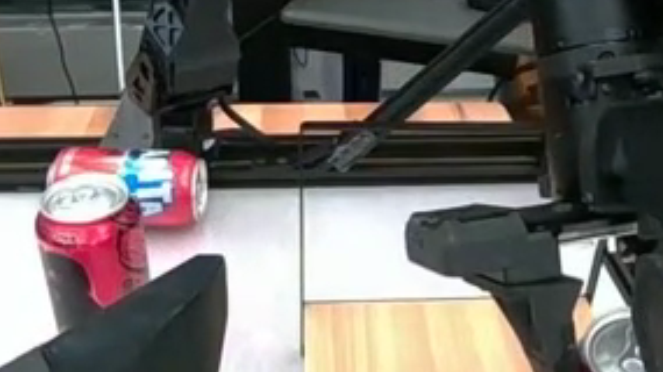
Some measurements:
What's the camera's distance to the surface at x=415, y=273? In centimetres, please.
About 60.9 centimetres from the camera.
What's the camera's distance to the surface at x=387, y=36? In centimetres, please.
About 90.6 centimetres from the camera.
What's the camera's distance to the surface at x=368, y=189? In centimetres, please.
About 70.7 centimetres from the camera.
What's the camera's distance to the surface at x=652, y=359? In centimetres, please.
About 9.9 centimetres from the camera.
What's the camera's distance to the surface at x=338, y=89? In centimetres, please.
About 102.7 centimetres from the camera.
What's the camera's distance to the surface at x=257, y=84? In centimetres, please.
About 101.5 centimetres from the camera.
